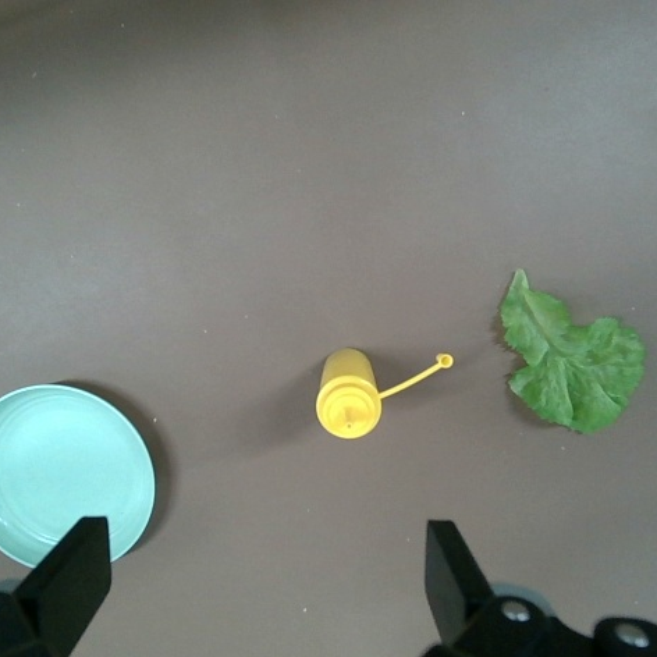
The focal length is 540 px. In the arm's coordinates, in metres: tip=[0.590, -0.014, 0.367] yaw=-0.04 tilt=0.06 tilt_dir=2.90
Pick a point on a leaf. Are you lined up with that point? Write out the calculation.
Leaf: pixel (581, 375)
Spot straight below the gripper: (317, 358)
Error right in the image ≈ 0.251 m
Error up in the image ≈ -0.016 m
Image right, in the arm's axes = (cos(yaw), sin(yaw)) = (cos(-0.04), sin(-0.04)) = (0.999, -0.040)
Image up, in the arm's axes = (-sin(yaw), cos(yaw)) = (0.040, 0.999)
Move = error right × image right + error up × image up = 0.251 × (0.999, -0.040) + (-0.016) × (0.040, 0.999) = (0.250, -0.026) m
Goal = tip + move = (0.590, -0.014) + (0.250, -0.026) = (0.840, -0.040) m
Distance to move = √(0.250² + (-0.026)²) = 0.251 m
Lined up (within 0.02 m)? 0.251 ≥ 0.02, so no
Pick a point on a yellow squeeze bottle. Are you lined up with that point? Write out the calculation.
Yellow squeeze bottle: pixel (350, 400)
Spot straight below the gripper: (317, 358)
Error right in the image ≈ 0.028 m
Error up in the image ≈ -0.008 m
Image right, in the arm's axes = (cos(yaw), sin(yaw)) = (cos(-0.04), sin(-0.04)) = (0.999, -0.040)
Image up, in the arm's axes = (-sin(yaw), cos(yaw)) = (0.040, 0.999)
Move = error right × image right + error up × image up = 0.028 × (0.999, -0.040) + (-0.008) × (0.040, 0.999) = (0.028, -0.009) m
Goal = tip + move = (0.590, -0.014) + (0.028, -0.009) = (0.618, -0.023) m
Distance to move = √(0.028² + (-0.009)²) = 0.029 m
Lined up (within 0.02 m)? 0.029 ≥ 0.02, so no
